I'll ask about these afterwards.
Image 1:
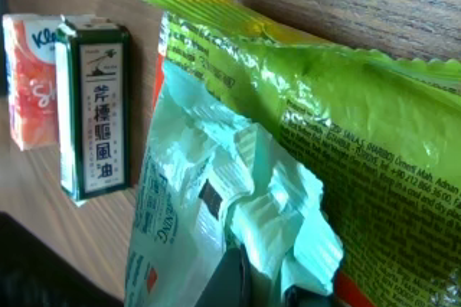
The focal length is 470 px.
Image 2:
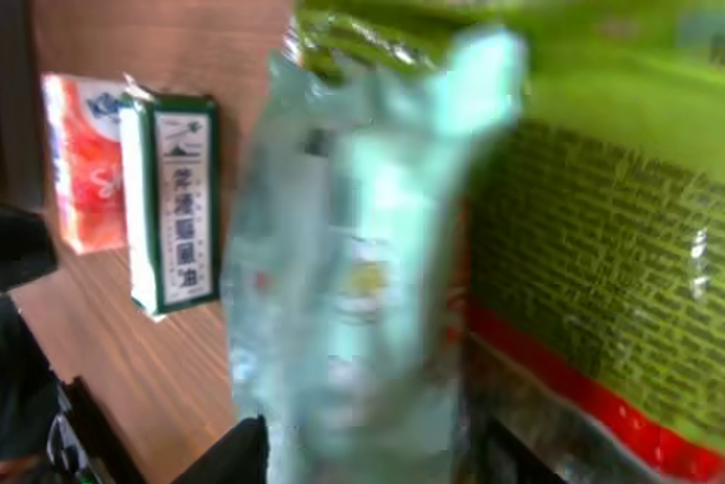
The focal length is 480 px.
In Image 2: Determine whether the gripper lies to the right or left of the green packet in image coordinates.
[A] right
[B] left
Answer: [A]
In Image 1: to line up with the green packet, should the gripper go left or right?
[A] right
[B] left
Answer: [A]
